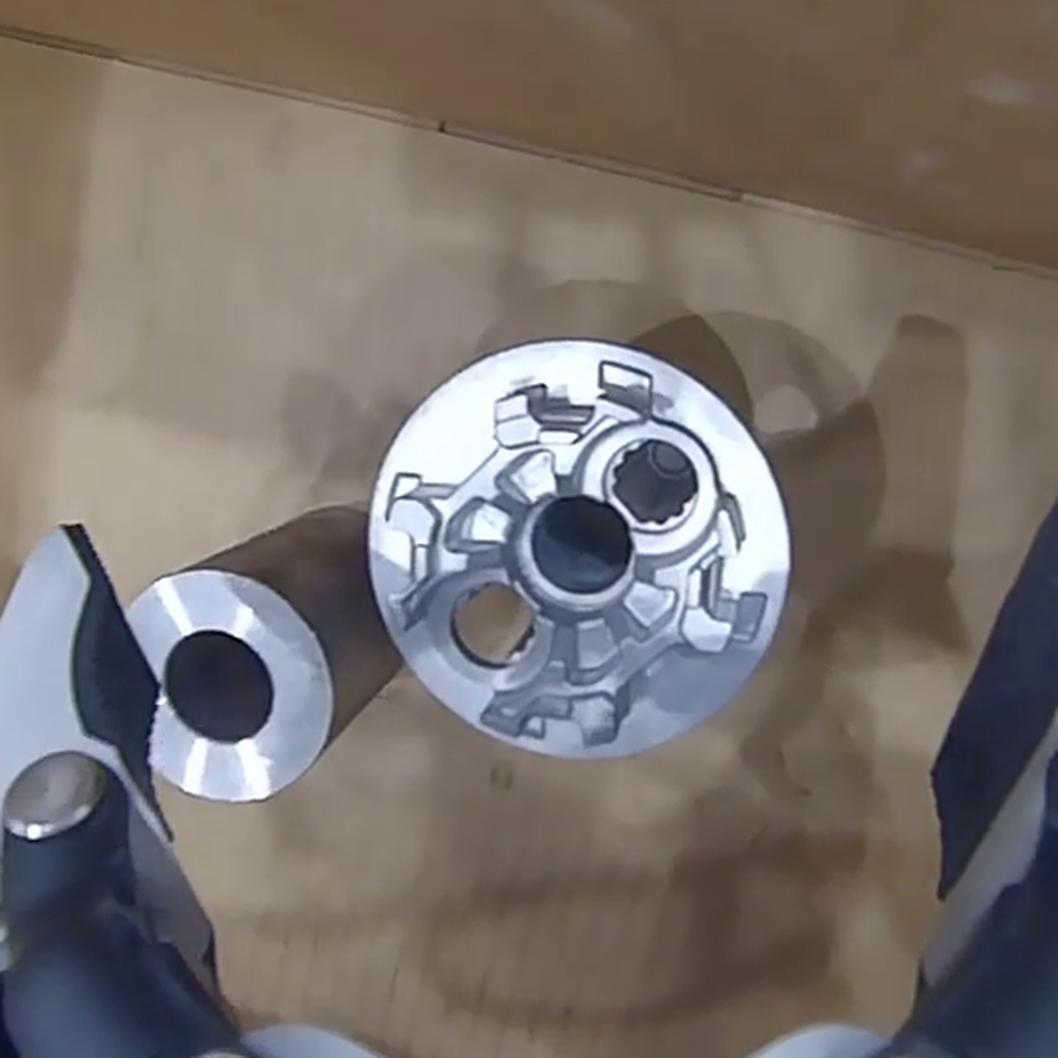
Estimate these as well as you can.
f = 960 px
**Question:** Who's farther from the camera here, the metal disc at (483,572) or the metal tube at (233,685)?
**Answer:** The metal tube

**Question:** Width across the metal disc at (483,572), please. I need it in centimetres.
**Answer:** 5.5cm

